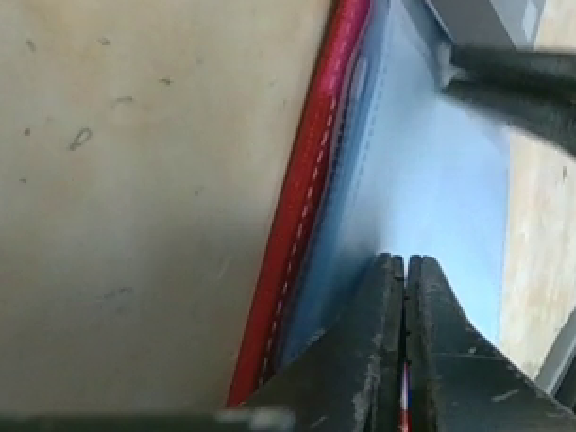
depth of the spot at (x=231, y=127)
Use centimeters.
The spot at (x=231, y=127) sits about 11.2 cm away.

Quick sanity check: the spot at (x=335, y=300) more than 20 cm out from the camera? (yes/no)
No

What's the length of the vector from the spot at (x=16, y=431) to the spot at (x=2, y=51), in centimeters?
Around 5.2 cm.

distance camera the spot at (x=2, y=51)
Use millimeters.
About 79 mm from the camera.

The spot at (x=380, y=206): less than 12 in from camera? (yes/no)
Yes

